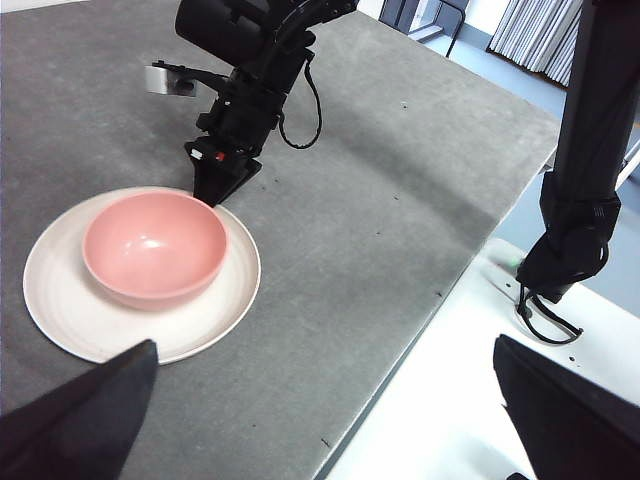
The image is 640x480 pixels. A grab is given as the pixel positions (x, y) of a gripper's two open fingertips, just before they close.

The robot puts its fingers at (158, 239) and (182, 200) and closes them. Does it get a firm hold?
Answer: Yes

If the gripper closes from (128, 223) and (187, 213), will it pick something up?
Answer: No

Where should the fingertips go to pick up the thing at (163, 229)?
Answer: [[99, 315], [135, 280]]

